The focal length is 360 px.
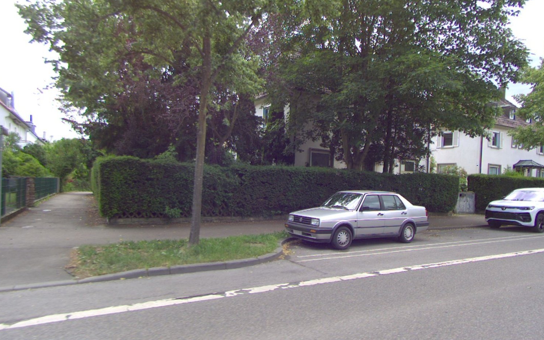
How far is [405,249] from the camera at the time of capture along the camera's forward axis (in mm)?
8721

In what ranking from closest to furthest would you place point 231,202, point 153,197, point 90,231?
point 90,231
point 153,197
point 231,202

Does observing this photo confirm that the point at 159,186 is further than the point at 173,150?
No

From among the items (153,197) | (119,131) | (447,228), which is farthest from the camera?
(119,131)

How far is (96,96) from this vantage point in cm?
748

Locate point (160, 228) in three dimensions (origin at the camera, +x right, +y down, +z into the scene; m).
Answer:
(-3.08, 1.56, 9.85)

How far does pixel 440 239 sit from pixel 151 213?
873cm

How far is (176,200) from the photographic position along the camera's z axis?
11.3 m

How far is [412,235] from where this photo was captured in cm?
1100

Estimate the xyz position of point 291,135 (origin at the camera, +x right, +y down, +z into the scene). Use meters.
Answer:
(1.06, -1.75, 19.48)

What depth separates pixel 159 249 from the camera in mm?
6957

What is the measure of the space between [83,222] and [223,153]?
5291 millimetres

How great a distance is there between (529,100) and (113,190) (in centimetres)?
2009

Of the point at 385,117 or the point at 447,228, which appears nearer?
the point at 447,228

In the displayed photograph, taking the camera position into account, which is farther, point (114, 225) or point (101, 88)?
point (114, 225)

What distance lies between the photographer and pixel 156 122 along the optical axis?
14.7 metres

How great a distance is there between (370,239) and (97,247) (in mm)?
6885

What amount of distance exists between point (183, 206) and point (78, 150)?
23.6 metres

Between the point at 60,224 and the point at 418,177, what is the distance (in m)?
14.3

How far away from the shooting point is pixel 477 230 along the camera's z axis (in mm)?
12735

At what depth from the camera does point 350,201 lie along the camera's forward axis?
29.8 ft

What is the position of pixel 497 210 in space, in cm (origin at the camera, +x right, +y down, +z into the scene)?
(890, 155, 1429)

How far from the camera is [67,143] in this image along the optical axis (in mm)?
29482
